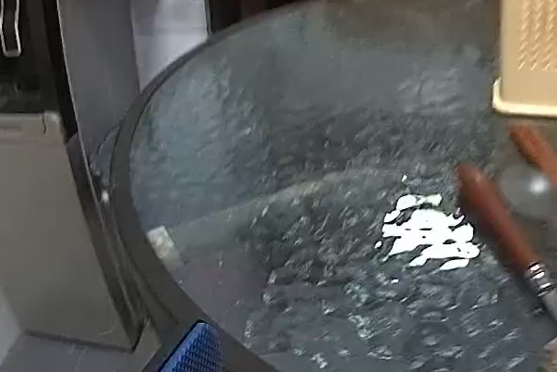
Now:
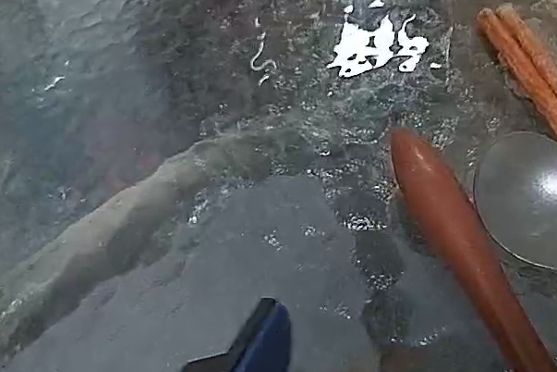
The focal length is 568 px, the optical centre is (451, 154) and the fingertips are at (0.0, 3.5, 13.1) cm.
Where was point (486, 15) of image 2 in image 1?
[514, 126]
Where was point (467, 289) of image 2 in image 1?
[489, 224]
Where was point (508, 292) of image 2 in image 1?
[511, 222]
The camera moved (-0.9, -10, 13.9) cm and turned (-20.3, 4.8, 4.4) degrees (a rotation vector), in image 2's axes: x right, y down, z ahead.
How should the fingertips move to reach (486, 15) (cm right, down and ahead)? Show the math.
In image 1: (514, 126)
Lens distortion: small
Corrected for the turn = (514, 126) rotated by (20.3, -4.8, -4.4) degrees = (458, -91)
Shift in y = -91 - 15 = -106 px
Pixels from centre = -91 - 154 = -245 px
Depth = (focal length * move down - pixels from centre * move ahead) / shift = (568 * (-10) - (-245) * 13.9) / (-106) = (-5680 - (-3405.5)) / (-106) = -2274.5 / (-106) = 21.5 cm
Right of the camera ~ 1.3 cm
Down from the camera ~ -5.4 cm
From the fingertips = (right, down, depth) - fingertips = (1.3, -5.4, 21.5) - (0.0, 3.5, 13.1) = (1.3, -8.9, 8.4) cm
Would the fingertips close on that exact spot? no
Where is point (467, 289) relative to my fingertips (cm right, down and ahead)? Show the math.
In image 1: (489, 224)
Lens distortion: small
Corrected for the turn = (489, 224) rotated by (20.3, -4.8, -4.4) degrees = (439, 19)
Shift in y = 19 - 289 = -270 px
Pixels from centre = 19 - 154 = -135 px
Depth = (focal length * move down - pixels from centre * move ahead) / shift = (568 * (-10) - (-135) * 13.9) / (-270) = (-5680 - (-1876.5)) / (-270) = -3803.5 / (-270) = 14.1 cm
Right of the camera = (x - centre x) * depth / focal length = (467 - 451) * 14.1 / 568 = 0.4 cm
Down from the camera = (y - centre y) * depth / focal length = (289 - 154) * 14.1 / 568 = 3.4 cm
From the fingertips = (right, down, depth) - fingertips = (0.4, 3.4, 14.1) - (0.0, 3.5, 13.1) = (0.4, -0.1, 1.0) cm
Would the fingertips close on that exact spot? maybe
